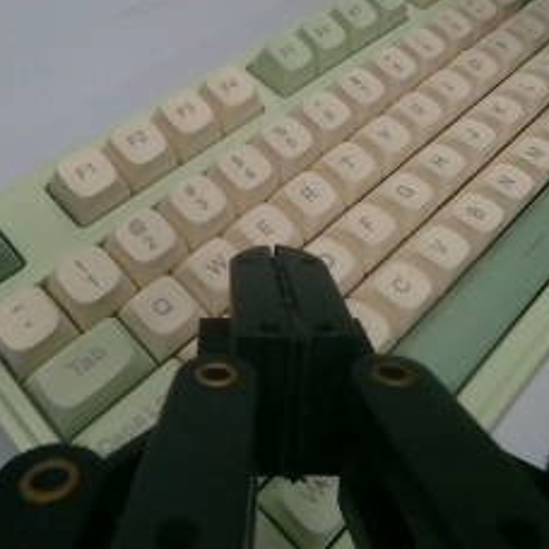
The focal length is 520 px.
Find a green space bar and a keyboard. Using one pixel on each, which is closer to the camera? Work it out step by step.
Green space bar: pixel (458, 331), depth ~ 13.6 cm
Keyboard: pixel (451, 136), depth ~ 17.4 cm
Compare the depths: 13.6 < 17.4
Answer: green space bar
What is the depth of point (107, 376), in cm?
12.2
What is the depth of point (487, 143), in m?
0.172
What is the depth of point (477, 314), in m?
0.139
